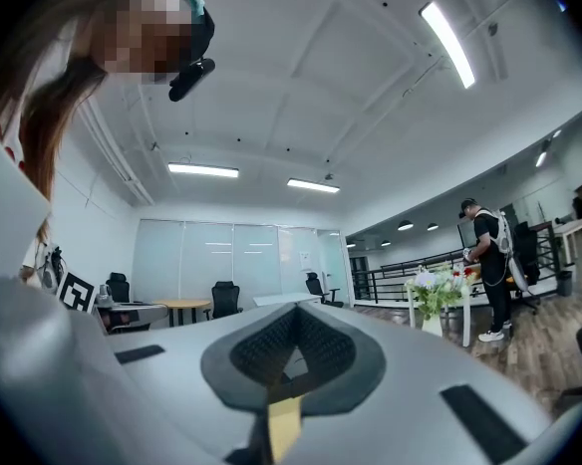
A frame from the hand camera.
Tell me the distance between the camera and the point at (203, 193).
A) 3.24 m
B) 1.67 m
A
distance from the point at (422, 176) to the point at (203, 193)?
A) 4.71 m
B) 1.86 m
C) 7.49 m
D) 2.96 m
A
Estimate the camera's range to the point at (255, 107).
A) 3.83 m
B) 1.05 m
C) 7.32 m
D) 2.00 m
D
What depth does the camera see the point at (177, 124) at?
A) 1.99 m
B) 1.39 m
A
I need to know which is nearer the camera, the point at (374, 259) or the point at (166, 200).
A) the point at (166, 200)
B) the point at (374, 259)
A
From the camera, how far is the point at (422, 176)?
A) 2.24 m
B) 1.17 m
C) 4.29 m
A
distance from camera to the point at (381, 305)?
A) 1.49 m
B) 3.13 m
B
